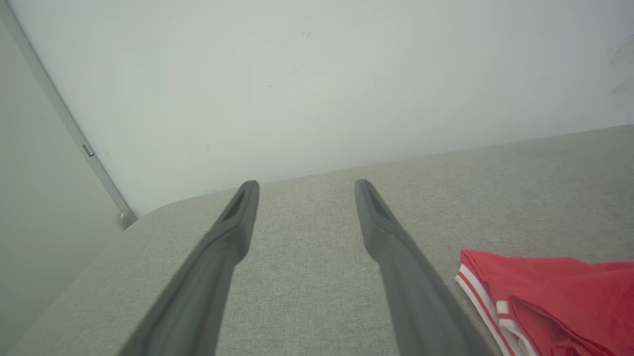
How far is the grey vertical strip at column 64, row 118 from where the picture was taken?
~61.4 centimeters
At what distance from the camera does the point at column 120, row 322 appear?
~24.6 centimeters
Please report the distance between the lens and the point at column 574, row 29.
~51.0 centimeters
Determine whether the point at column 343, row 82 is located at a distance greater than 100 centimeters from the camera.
no
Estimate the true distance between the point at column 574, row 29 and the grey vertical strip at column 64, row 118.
~128.1 centimeters
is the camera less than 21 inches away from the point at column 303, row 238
yes
